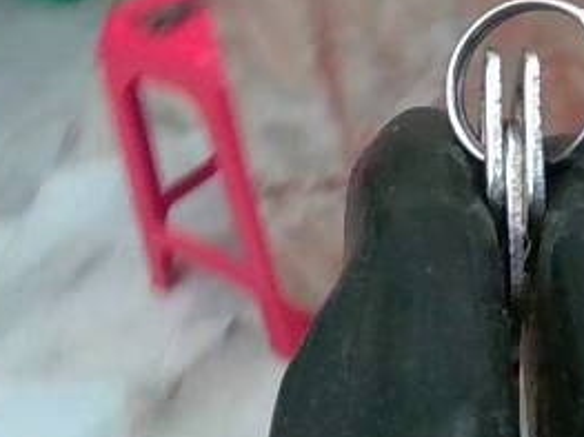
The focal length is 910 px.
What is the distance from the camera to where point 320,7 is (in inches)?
26.10

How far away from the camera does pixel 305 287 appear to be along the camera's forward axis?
89.2cm

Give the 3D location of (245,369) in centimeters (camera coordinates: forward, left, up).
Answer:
(116.4, 5.5, -18.8)

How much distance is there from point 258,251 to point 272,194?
217mm

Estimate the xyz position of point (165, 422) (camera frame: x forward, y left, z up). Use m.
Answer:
(1.133, 0.147, -0.242)

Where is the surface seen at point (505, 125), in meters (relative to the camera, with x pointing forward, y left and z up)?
(0.082, -0.020, 0.009)

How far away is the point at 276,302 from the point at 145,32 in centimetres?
35.9

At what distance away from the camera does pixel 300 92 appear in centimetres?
73.4

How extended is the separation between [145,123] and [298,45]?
519mm

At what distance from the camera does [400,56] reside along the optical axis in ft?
2.07

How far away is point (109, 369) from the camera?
123.4 cm

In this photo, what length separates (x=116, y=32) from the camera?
3.583ft

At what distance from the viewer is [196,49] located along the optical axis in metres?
1.00

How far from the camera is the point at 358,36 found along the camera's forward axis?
2.135ft

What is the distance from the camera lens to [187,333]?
4.075 ft
